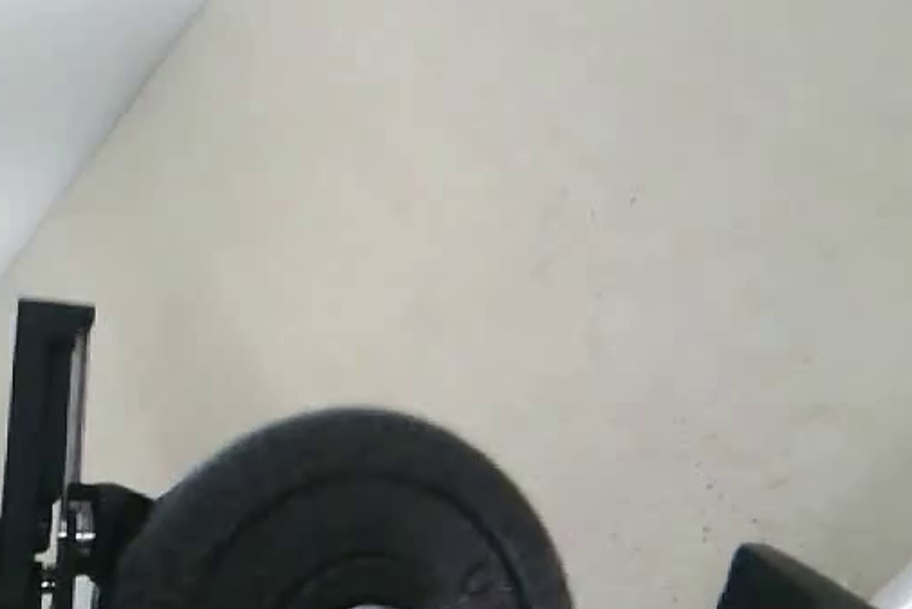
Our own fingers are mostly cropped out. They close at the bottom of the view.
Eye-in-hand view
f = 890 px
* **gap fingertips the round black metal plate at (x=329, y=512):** 0.016 metres
